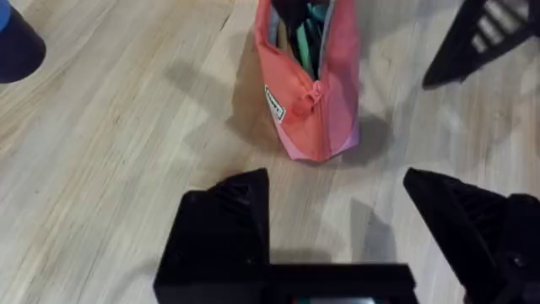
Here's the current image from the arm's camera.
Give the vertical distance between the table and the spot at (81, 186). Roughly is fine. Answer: 0 millimetres
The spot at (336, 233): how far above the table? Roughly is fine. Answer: 0 millimetres
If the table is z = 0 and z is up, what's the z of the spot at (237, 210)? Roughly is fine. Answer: 201 millimetres
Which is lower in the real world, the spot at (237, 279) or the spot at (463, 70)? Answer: the spot at (463, 70)
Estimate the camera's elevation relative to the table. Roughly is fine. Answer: 305 millimetres
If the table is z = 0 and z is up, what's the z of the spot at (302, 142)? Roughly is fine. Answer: 36 millimetres
